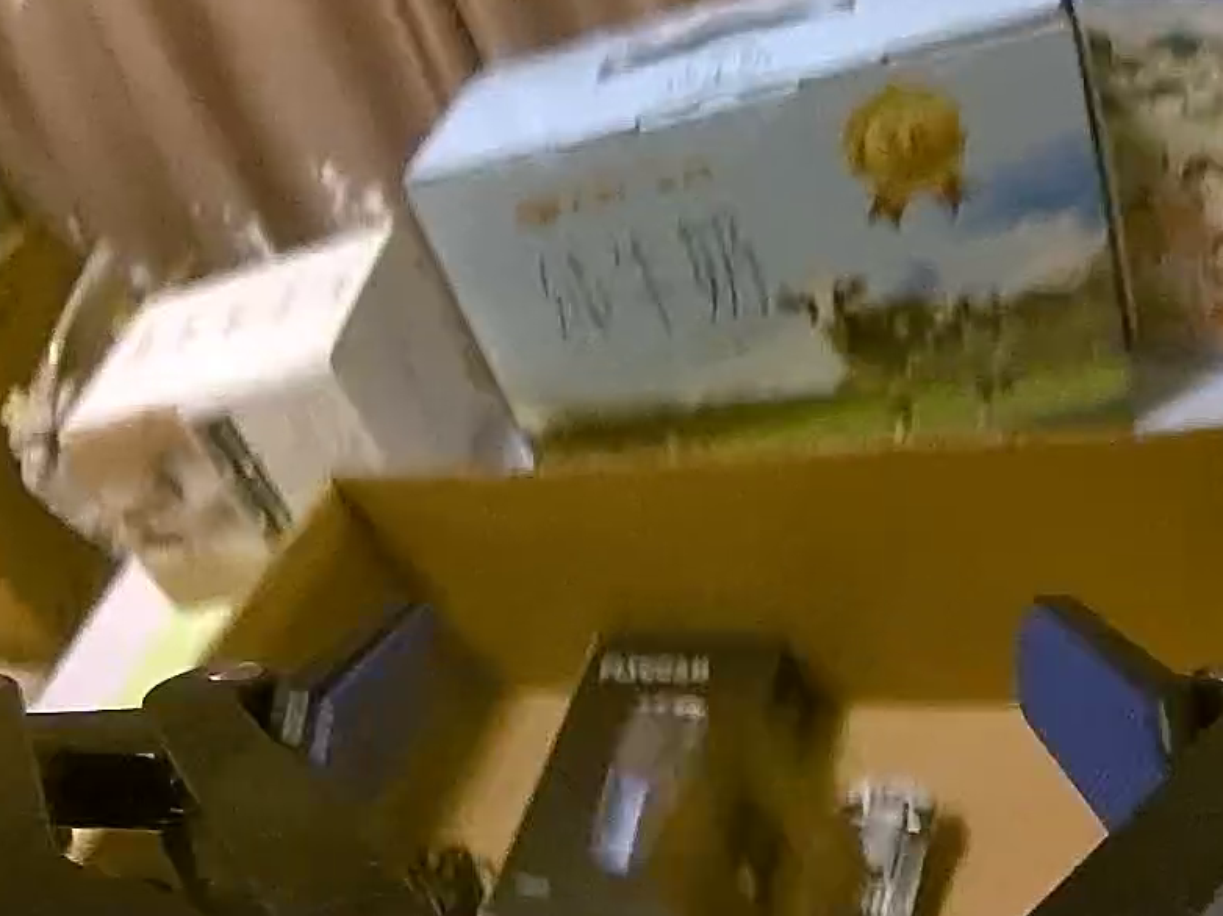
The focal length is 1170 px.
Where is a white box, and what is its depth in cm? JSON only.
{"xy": [277, 377], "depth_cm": 51.5}
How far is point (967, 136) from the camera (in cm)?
43.0
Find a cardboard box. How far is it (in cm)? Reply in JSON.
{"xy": [824, 208], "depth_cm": 45.1}
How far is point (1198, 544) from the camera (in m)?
0.323
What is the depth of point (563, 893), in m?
0.338
